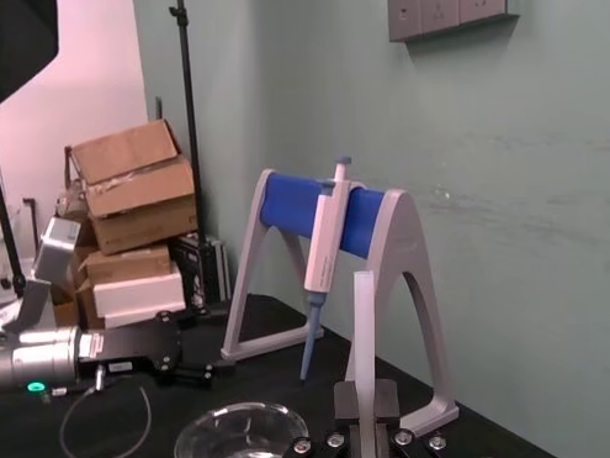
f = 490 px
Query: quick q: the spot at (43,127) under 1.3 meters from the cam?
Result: Nope.
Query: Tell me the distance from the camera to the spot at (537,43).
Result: 0.69 meters.
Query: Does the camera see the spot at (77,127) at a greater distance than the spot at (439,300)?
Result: Yep.
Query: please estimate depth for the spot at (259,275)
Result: 1.70 meters.
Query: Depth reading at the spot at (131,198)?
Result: 1.81 meters.
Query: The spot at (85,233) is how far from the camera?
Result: 2.13 meters.
